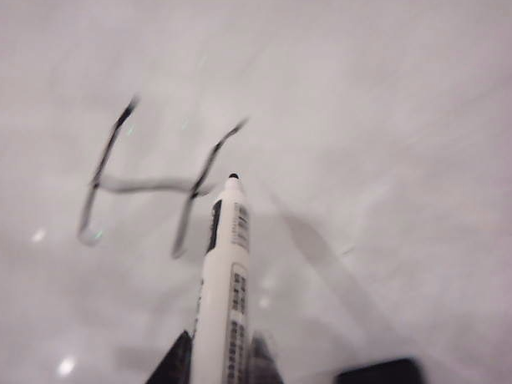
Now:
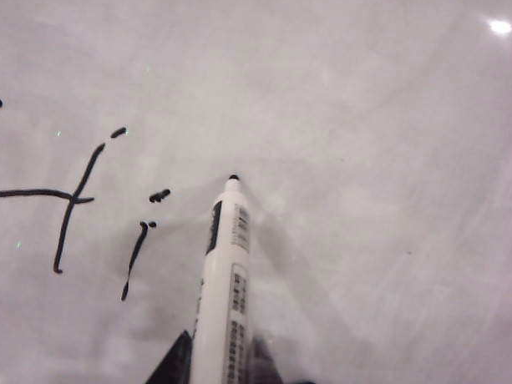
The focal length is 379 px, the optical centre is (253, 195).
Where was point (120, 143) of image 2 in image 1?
[235, 140]
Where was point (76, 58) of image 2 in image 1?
[197, 67]
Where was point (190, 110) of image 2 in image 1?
[300, 107]
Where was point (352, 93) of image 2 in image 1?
[461, 81]
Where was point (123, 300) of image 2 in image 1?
hidden
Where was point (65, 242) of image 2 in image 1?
[185, 229]
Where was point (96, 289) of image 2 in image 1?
hidden
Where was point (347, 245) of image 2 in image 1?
[452, 228]
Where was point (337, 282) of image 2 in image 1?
[442, 263]
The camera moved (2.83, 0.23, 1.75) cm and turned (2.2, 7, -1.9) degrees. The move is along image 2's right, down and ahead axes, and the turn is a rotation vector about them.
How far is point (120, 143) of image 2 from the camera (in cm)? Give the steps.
Match in image 1: (235, 140)
Lens distortion: small
Without the rotation = (235, 140) rotated by (-2.2, -7, 1.9) degrees = (190, 153)
Shift in x = 190 − 120 = 70 px
Pixels from centre = 190 − 253 = -63 px
Depth = (focal length × move right − pixels from centre × move ahead) ÷ shift = (379 × 2.83 − (-63) × 1.75) ÷ 70 = (1072.57 − (-110.25)) ÷ 70 = 1182.82 ÷ 70 = 16.9 cm
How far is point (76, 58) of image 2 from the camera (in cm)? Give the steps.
Match in image 1: (197, 67)
Lens distortion: small
Without the rotation = (197, 67) rotated by (-2.2, -7, 1.9) degrees = (154, 77)
Shift in x = 154 − 76 = 78 px
Pixels from centre = 154 − 253 = -99 px
Depth = (focal length × move right − pixels from centre × move ahead) ÷ shift = (379 × 2.83 − (-99) × 1.75) ÷ 78 = (1072.57 − (-173.25)) ÷ 78 = 1245.82 ÷ 78 = 16.0 cm
